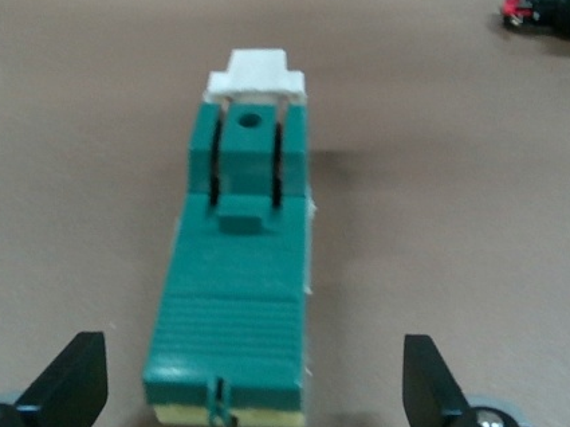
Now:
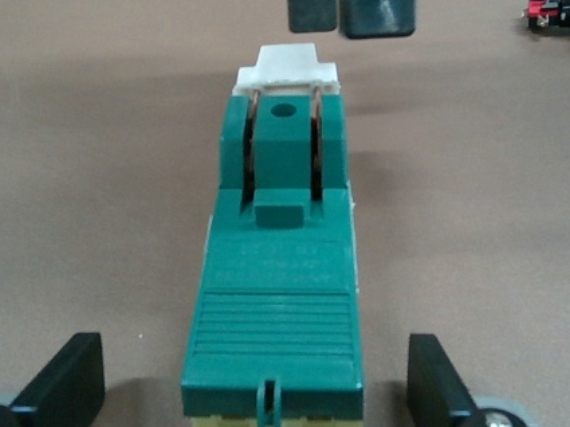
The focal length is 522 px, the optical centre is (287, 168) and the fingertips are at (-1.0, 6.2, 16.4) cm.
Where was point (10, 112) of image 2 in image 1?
out of view
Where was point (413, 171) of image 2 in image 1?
[374, 172]
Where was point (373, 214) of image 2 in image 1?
[333, 215]
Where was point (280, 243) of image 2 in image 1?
[239, 250]
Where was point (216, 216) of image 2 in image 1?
[183, 221]
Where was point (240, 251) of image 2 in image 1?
[202, 256]
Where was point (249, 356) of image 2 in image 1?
[203, 355]
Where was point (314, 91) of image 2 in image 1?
[281, 101]
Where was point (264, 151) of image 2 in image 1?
[230, 159]
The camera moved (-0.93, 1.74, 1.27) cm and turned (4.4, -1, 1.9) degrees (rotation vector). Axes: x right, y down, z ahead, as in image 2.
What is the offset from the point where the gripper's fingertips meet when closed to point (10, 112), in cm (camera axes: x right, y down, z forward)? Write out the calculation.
In image 1: out of view, so can't triangulate
Estimated depth: about 27.4 cm
Right of the camera: about -14.7 cm
Down from the camera: about -3.0 cm
Offset = (right, down, depth) - fingertips = (-14.7, -3.0, 27.4) - (-1.0, 6.2, 16.4) = (-13.7, -9.2, 11.0) cm
Between the fingers? no
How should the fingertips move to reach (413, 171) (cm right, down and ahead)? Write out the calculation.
In image 1: (374, 172)
Lens distortion: small
Without the rotation = (374, 172) rotated by (-4.4, 1, -1.9) degrees = (384, 209)
Shift in y = 209 - 171 = 38 px
Pixels from centre = 209 - 168 = 41 px
Depth = (focal length * move down - pixels from centre * move ahead) / shift = (522 * 1.74 - 41 * 1.27) / 38 = (908.28 - 52.07) / 38 = 856.21 / 38 = 22.5 cm
Right of the camera = (x - centre x) * depth / focal length = (413 - 287) * 22.5 / 522 = 5.4 cm
Down from the camera = (y - centre y) * depth / focal length = (171 - 168) * 22.5 / 522 = 0.1 cm
Offset = (right, down, depth) - fingertips = (5.4, 0.1, 22.5) - (-1.0, 6.2, 16.4) = (6.4, -6.1, 6.1) cm
Between the fingers? no
